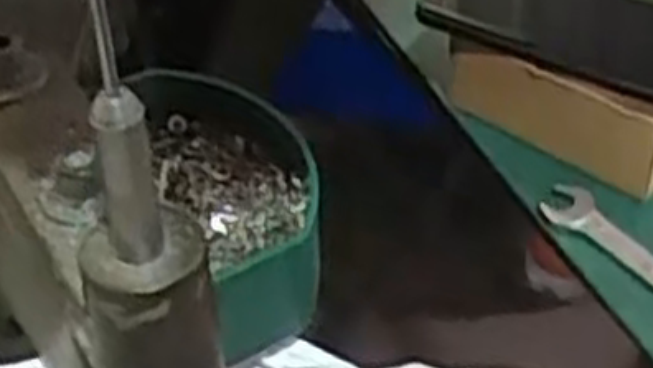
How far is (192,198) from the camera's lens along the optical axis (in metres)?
0.542

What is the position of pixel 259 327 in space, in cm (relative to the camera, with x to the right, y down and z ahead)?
(-2.8, 6.0, 53.2)

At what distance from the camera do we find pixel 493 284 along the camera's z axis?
74.26 inches

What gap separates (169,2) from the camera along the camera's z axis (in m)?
0.859

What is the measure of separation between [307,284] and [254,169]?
0.194 feet

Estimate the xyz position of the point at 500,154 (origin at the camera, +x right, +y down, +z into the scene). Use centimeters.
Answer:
(9.6, -1.6, 69.5)

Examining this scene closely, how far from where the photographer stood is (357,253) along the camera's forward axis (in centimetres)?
181.5

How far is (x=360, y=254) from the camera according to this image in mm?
1818

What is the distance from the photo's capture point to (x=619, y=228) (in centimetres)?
65.3

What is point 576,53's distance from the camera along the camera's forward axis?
78.8 cm

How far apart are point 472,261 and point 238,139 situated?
1.277m

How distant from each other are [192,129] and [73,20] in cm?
7.1

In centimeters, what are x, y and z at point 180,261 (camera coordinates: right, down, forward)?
(-4.3, 2.3, 37.3)

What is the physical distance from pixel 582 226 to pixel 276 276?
0.694 feet

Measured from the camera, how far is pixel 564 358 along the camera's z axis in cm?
207.2

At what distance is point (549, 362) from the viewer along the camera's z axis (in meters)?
2.067
